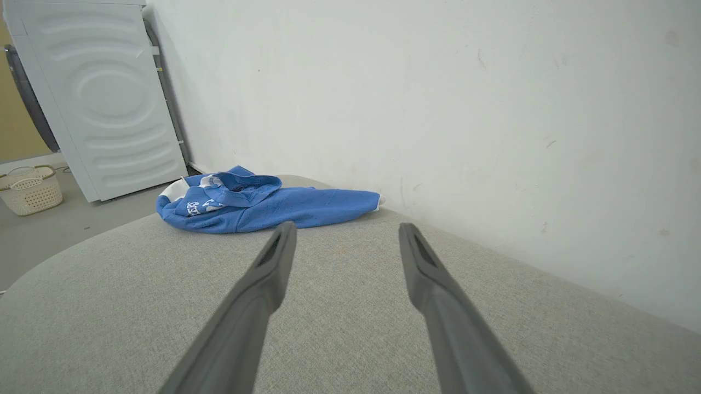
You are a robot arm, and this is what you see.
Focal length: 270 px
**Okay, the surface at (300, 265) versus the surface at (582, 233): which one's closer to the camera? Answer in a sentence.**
In the comparison between the surface at (300, 265) and the surface at (582, 233), the closer to the camera is the surface at (300, 265).

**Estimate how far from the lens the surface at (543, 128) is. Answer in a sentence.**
The z-distance from the camera to the surface at (543, 128) is 366 millimetres.

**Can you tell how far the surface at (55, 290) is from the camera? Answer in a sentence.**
Looking through the camera, the surface at (55, 290) is about 293 millimetres away.

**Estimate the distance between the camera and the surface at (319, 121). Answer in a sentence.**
The picture puts the surface at (319, 121) at a depth of 692 millimetres.

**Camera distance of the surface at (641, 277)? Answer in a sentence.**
The distance between the lens and the surface at (641, 277) is 342 millimetres.

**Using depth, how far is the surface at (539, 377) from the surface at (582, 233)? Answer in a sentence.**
The 3D distance between the surface at (539, 377) and the surface at (582, 233) comes to 274 millimetres.

